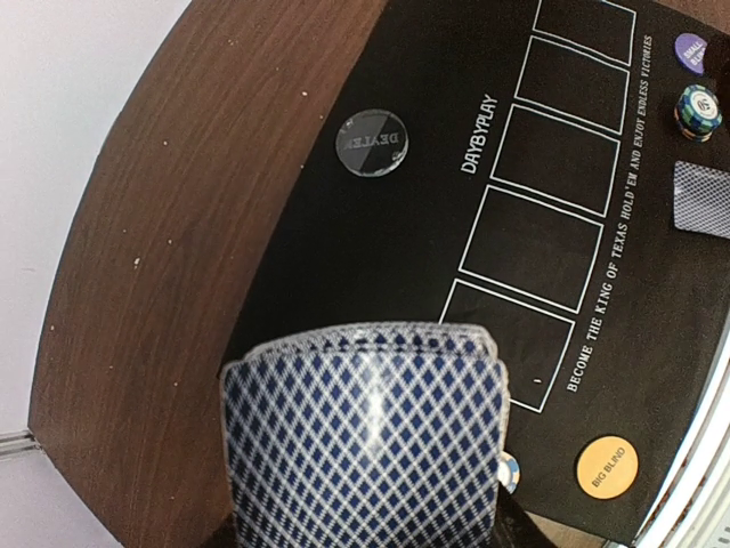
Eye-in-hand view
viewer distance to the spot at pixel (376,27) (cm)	32.1
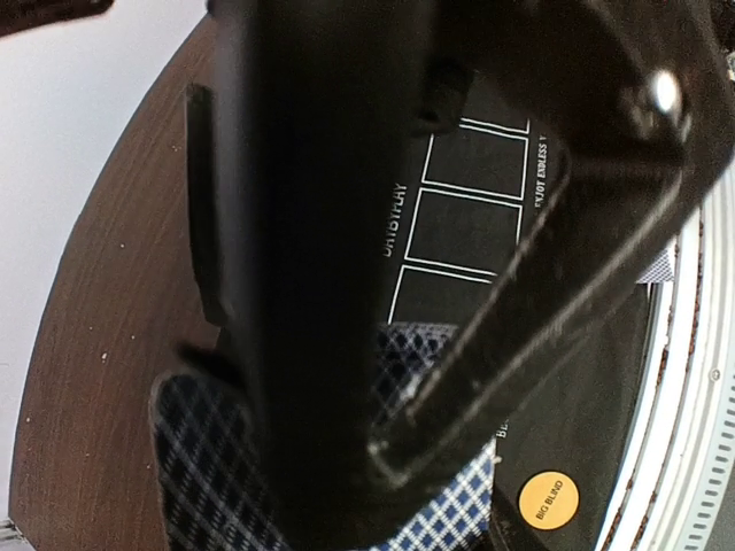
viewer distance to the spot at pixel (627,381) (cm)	27.0
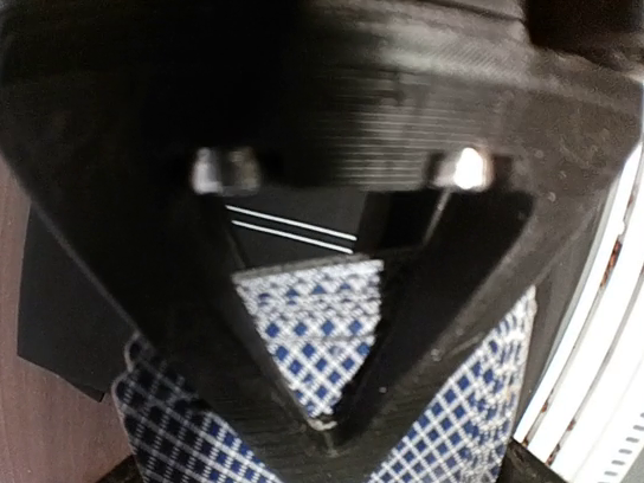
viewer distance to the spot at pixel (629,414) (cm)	21.4
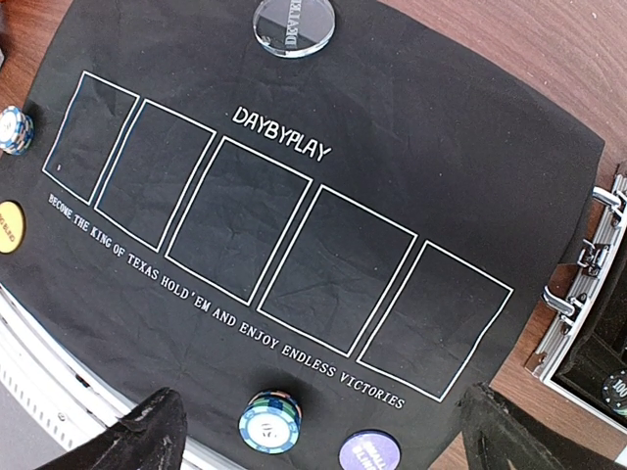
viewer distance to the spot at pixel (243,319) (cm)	22.2
